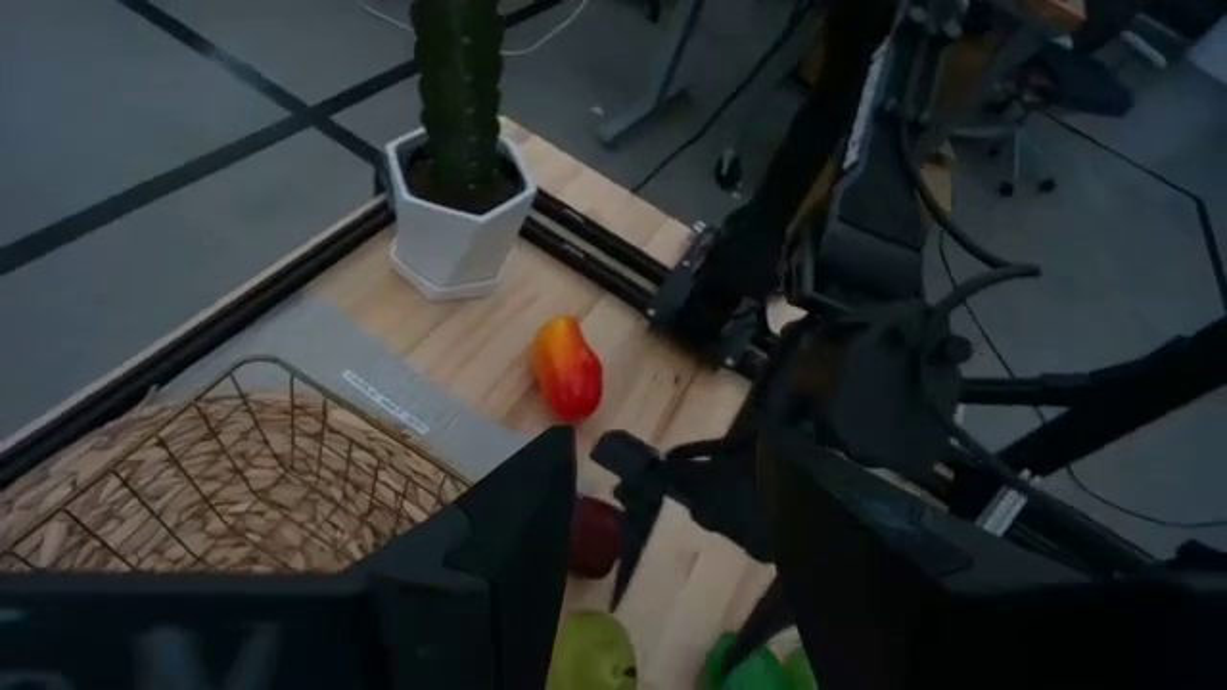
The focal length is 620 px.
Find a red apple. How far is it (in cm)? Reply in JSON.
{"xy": [599, 516], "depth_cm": 52.3}
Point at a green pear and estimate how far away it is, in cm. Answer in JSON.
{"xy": [595, 652], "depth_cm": 44.2}
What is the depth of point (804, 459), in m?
0.091
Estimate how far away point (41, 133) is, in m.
1.637
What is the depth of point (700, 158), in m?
2.518
